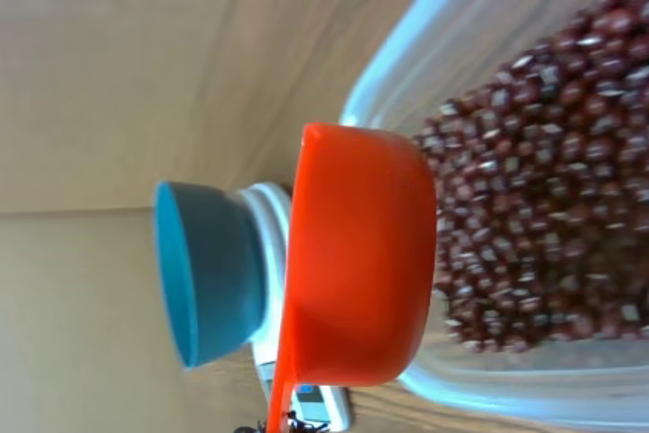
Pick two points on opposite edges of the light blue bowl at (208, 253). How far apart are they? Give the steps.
Real size ≈ 13.9 cm
Edges: (199, 185), (223, 354)
Size in pixels = sqrt((223 - 199)^2 + (354 - 185)^2) = 171 px
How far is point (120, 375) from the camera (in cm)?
111.1
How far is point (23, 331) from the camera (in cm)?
104.5
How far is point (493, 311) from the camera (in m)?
0.166
